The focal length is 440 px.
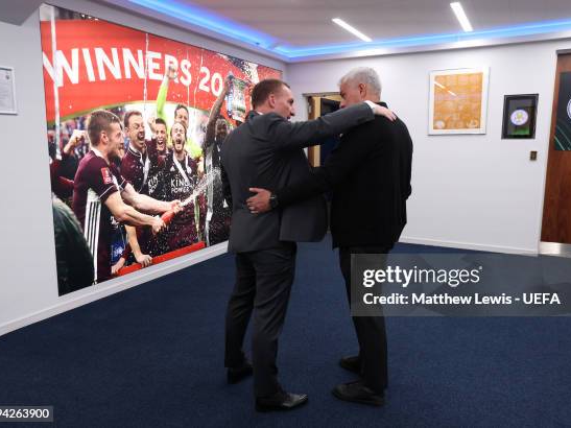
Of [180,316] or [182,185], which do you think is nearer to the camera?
[180,316]

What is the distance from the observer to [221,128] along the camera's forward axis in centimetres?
499

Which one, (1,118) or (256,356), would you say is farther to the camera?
(1,118)

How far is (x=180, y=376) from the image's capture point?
245 cm

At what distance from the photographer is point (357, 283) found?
2039mm

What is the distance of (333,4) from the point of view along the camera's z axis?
12.8ft

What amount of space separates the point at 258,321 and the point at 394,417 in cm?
80

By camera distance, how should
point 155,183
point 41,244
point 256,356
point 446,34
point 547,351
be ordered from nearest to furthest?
point 256,356
point 547,351
point 41,244
point 155,183
point 446,34

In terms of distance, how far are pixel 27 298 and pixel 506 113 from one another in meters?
4.99

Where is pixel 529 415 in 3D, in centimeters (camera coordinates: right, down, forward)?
(116, 96, 206)

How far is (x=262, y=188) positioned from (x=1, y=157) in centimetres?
202

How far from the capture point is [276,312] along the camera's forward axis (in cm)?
200

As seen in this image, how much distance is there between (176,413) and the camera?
2.12 m

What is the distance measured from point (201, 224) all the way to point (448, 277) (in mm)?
2611

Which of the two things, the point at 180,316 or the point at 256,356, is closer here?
the point at 256,356

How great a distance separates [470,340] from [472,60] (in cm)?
350

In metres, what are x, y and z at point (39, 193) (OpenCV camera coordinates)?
(-1.75, -0.14, 3.16)

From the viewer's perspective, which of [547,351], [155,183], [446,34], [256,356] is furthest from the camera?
[446,34]

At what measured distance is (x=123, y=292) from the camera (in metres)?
3.83

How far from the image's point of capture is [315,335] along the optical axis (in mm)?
2956

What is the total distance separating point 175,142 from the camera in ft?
14.3

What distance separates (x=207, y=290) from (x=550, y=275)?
10.8 ft

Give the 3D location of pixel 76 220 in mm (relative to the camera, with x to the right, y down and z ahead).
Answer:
(-1607, 53, 3416)
